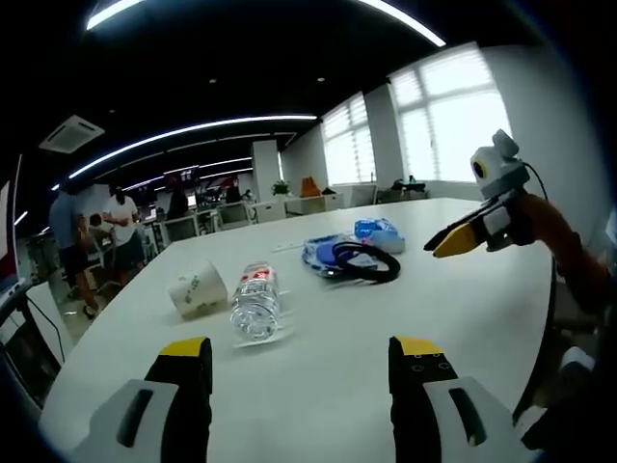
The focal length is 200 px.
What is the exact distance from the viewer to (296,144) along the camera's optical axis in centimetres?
591.5

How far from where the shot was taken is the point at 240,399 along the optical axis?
5.32 inches

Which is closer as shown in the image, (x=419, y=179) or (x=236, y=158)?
(x=419, y=179)

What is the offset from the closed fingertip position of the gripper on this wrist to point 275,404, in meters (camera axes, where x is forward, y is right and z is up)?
(0.007, -0.023, -0.083)

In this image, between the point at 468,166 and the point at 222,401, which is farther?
the point at 468,166

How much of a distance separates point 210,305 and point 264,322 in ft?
0.477

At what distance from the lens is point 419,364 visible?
6.8 cm

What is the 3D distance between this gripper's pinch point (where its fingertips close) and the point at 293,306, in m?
0.168

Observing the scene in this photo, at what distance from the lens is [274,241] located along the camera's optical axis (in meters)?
0.673

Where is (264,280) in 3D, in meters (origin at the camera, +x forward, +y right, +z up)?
(0.258, -0.054, -0.046)

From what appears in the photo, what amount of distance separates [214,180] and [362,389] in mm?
6260

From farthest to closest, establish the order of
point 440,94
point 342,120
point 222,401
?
point 342,120, point 440,94, point 222,401

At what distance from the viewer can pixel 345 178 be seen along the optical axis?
4466mm

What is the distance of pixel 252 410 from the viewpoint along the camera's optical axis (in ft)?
0.409

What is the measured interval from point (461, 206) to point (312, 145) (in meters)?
4.981

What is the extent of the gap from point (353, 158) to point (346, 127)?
0.790 m

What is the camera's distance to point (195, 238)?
0.947 meters

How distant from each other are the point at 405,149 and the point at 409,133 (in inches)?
11.64

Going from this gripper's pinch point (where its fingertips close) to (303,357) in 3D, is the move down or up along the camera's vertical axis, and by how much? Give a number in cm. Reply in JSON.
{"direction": "down", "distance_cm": 6.5}

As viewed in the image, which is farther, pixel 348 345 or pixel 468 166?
pixel 468 166

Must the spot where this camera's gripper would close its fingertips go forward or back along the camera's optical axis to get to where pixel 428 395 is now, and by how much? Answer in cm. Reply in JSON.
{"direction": "back", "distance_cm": 7.7}

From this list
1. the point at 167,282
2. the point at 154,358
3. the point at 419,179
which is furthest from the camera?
the point at 419,179

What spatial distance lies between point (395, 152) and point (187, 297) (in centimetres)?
356.3

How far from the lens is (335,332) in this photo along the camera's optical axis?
0.220m

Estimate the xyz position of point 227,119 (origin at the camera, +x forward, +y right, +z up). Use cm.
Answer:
(377.3, -180.7, 287.4)

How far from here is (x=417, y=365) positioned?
67 mm

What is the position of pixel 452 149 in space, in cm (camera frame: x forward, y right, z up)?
(198.0, 195.5, 126.5)
